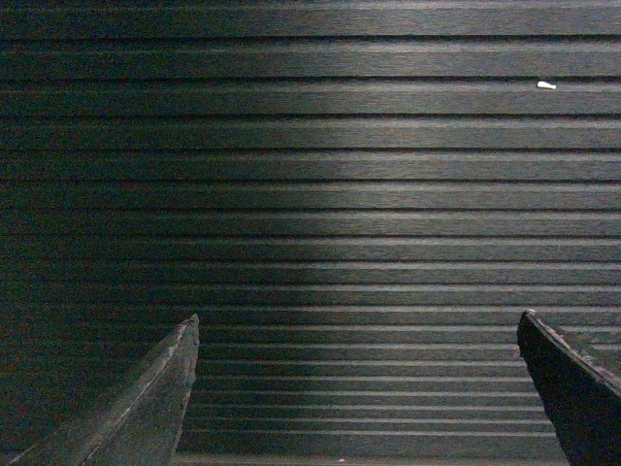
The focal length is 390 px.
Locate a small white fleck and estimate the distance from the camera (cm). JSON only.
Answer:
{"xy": [547, 85], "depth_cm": 24.1}

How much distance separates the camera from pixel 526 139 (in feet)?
0.84

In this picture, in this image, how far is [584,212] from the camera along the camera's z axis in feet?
0.95

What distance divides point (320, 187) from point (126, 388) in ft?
0.72

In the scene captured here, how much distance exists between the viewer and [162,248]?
1.010 feet

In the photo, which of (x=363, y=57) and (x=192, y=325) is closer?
(x=192, y=325)

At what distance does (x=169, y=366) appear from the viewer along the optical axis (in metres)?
0.08

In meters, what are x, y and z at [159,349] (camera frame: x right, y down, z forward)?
(-0.035, 0.024, 0.087)

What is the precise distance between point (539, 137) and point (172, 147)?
24.4 cm

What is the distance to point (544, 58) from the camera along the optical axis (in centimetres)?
23.4

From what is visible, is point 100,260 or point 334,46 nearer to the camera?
point 334,46

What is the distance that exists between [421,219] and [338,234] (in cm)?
6.4

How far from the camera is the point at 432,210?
11.64 inches

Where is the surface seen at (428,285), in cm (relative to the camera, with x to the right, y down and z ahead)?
(9.1, 3.7, 32.8)

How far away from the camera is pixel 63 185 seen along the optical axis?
0.928ft

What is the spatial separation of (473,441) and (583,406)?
0.40 meters

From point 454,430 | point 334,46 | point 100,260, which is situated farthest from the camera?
point 454,430

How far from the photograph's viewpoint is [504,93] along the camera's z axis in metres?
0.24
